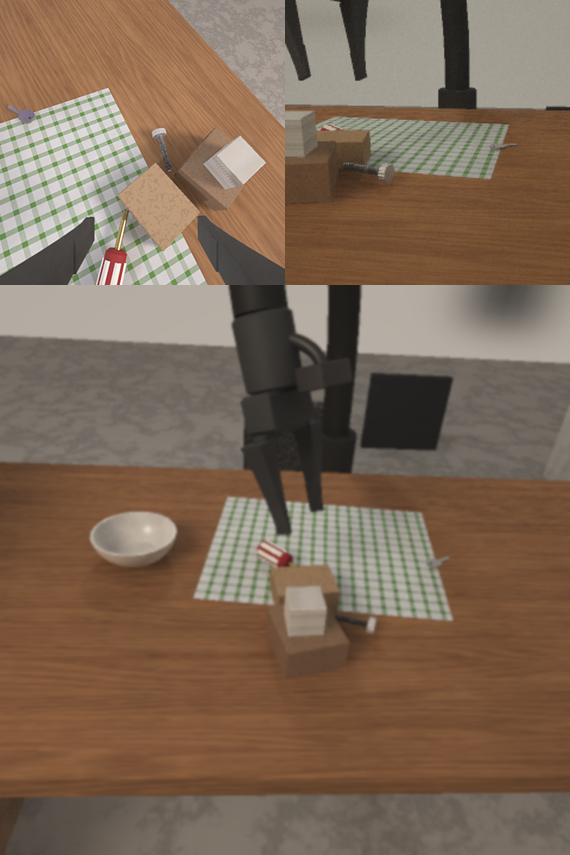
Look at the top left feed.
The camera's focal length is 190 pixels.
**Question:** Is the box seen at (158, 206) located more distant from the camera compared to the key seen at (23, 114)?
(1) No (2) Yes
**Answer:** 1

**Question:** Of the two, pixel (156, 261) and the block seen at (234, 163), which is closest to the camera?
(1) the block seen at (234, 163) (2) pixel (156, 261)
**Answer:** 1

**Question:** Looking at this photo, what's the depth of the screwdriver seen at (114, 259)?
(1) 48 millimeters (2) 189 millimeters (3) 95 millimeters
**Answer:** 2

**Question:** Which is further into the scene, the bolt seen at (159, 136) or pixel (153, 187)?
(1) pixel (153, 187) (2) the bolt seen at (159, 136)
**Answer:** 2

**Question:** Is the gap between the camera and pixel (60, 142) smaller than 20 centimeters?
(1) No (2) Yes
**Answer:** 1

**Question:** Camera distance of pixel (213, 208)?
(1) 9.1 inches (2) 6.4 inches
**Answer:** 1

